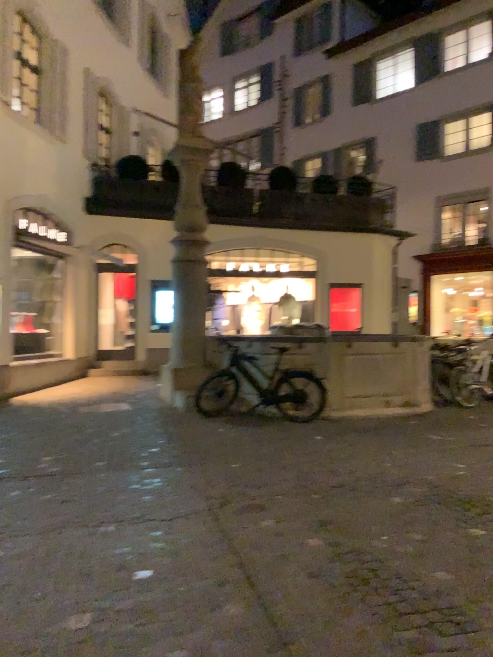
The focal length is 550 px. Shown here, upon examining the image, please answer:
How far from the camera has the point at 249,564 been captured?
2.92 metres

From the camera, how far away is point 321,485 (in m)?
4.43

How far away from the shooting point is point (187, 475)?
4.70m

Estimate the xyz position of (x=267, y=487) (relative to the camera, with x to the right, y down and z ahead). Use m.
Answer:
(0.17, 1.33, 4.36)

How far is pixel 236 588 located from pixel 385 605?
70cm

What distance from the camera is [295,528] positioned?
11.3 feet

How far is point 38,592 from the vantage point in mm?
2619

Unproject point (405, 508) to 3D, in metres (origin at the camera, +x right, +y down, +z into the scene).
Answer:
(1.13, 1.32, 3.84)

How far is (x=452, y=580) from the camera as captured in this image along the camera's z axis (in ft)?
9.09

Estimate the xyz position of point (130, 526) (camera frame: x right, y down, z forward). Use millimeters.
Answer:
(-730, 1306, 3482)

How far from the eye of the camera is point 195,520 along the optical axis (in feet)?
11.7

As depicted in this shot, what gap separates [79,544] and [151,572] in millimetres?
617

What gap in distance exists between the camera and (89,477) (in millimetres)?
4598

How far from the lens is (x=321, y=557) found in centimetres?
303
